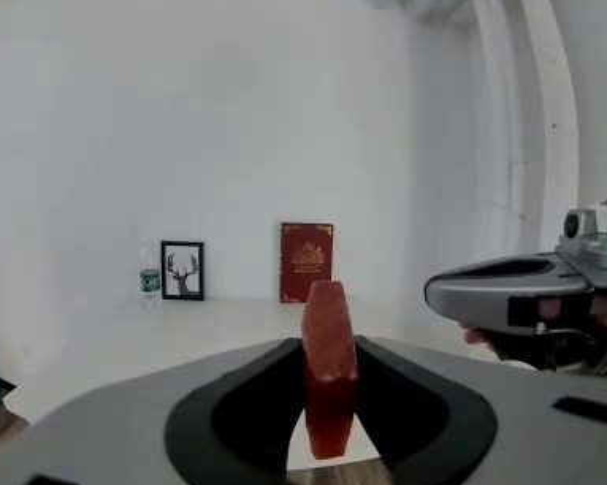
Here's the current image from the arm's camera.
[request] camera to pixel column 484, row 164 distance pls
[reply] Maybe 813 millimetres.
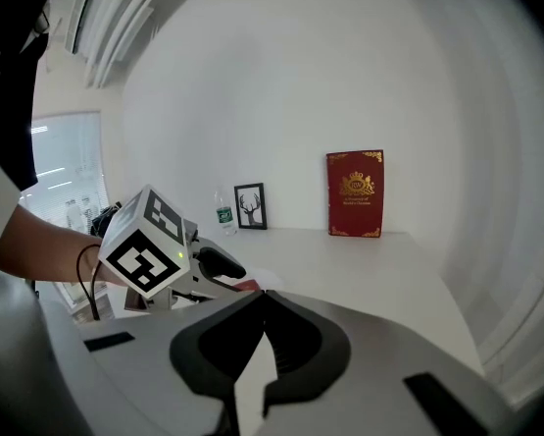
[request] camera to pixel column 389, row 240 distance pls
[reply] Maybe 396 millimetres.
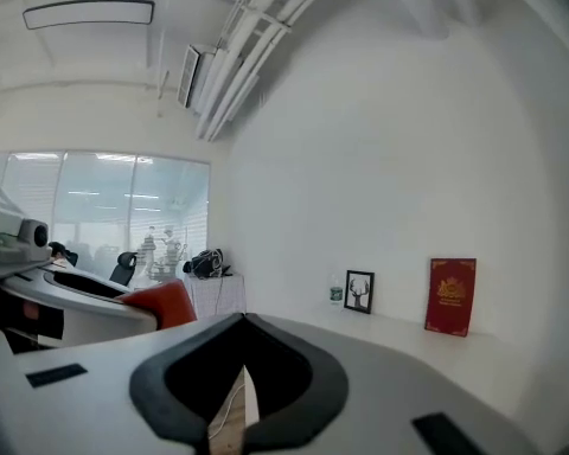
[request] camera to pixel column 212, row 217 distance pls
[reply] Maybe 2387 millimetres.
